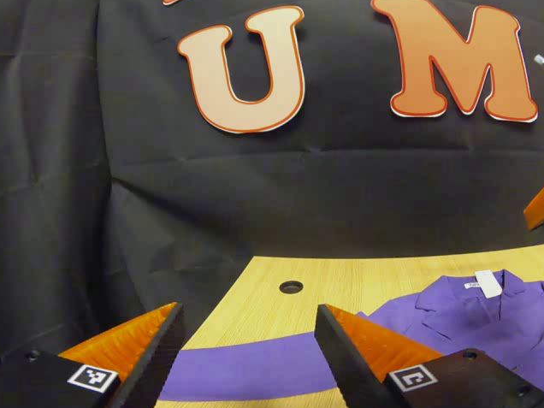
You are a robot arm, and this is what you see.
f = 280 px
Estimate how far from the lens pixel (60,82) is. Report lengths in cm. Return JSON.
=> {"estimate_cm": 56.5}
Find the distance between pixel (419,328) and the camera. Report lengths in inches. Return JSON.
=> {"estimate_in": 17.1}
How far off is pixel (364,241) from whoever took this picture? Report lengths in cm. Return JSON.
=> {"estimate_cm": 70.2}
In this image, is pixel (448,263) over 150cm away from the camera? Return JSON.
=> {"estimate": false}
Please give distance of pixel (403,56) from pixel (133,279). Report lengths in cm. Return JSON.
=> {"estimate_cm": 113.1}
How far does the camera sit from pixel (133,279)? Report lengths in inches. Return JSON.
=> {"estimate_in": 35.0}
